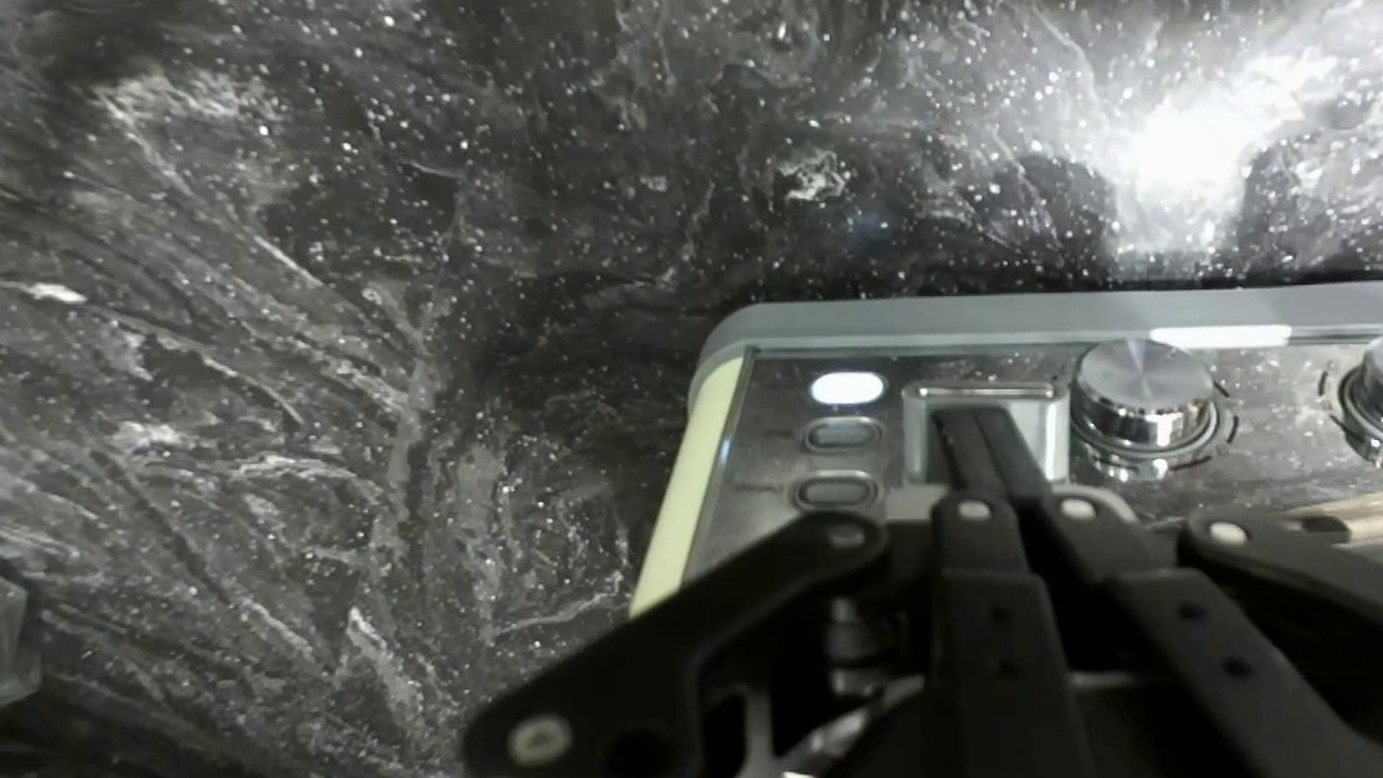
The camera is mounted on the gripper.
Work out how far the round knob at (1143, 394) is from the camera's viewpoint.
19cm.
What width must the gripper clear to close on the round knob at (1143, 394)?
3cm.
